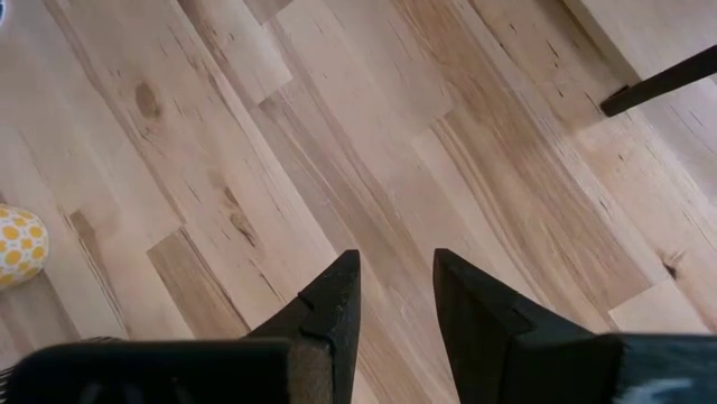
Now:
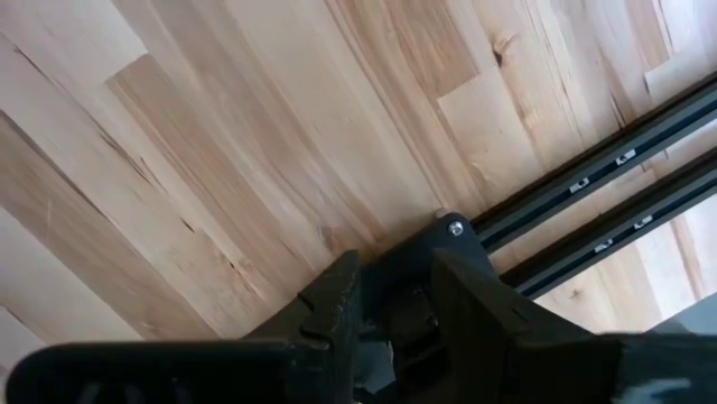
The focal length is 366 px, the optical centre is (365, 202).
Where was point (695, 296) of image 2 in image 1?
out of view
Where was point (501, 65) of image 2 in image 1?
[675, 277]
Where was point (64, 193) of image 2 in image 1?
hidden
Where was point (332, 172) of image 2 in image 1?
hidden
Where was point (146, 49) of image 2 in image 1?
hidden
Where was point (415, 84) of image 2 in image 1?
[582, 296]
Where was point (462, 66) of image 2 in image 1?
[631, 279]
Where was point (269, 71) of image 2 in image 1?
hidden
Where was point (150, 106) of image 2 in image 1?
hidden
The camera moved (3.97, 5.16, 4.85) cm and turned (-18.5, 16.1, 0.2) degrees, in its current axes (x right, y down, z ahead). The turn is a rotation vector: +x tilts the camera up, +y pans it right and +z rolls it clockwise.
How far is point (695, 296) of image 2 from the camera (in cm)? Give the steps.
In image 1: out of view, so can't triangulate
Estimated depth ≈ 31.2 cm
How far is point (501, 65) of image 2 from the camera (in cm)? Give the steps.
In image 1: (675, 277)
Lens distortion: small
Without the rotation = (675, 277) rotated by (18.5, -16.1, -0.2) degrees = (527, 154)
Shift in y = 154 - 65 = 89 px
Pixels from centre = 154 - 202 = -48 px
Depth = (focal length * move down - pixels from centre * move ahead) / shift = (366 * 5.16 - (-48) * 4.85) / 89 = (1888.56 - (-232.8)) / 89 = 2121.36 / 89 = 23.8 cm
